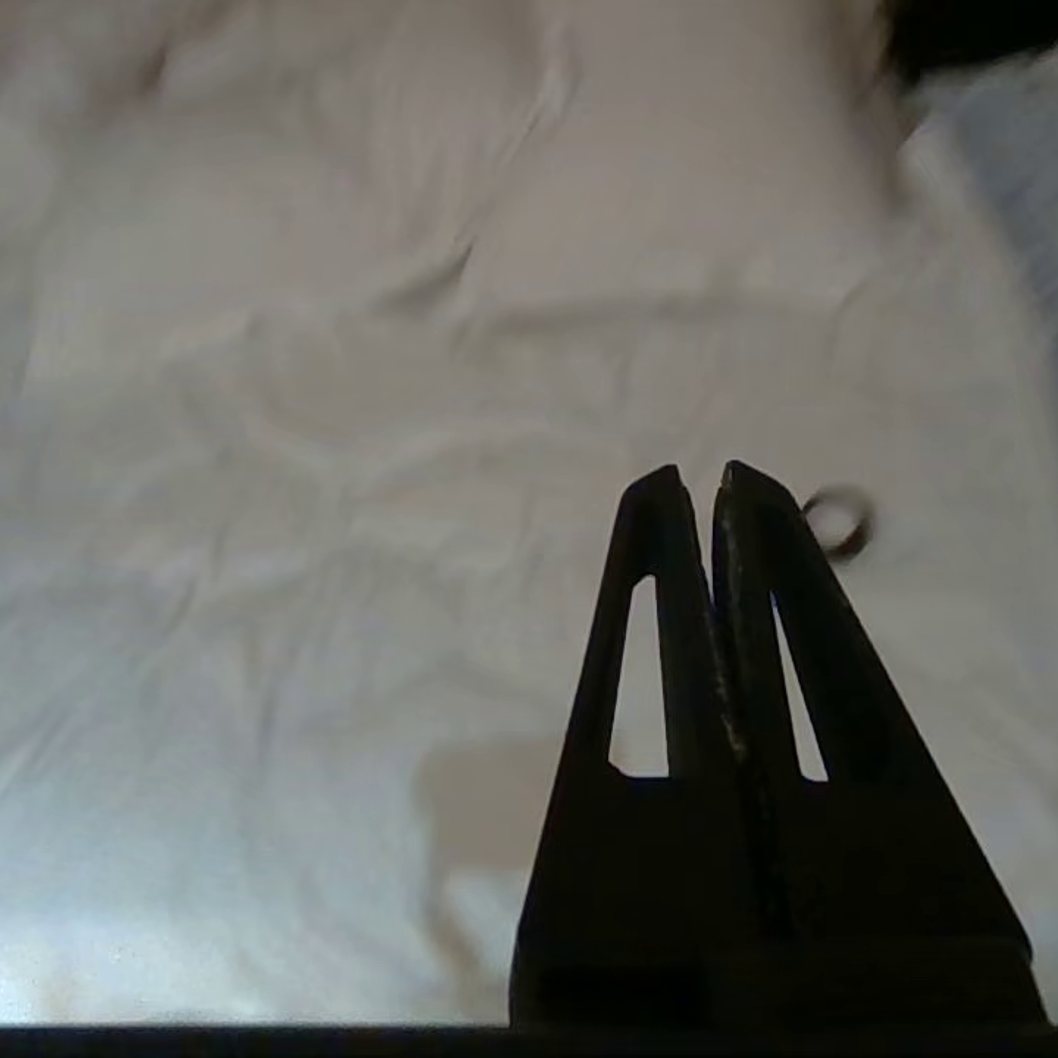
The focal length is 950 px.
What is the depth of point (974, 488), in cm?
72.7
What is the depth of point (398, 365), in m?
1.004
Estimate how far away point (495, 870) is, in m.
0.638
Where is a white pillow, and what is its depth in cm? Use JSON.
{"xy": [700, 188], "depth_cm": 88.3}
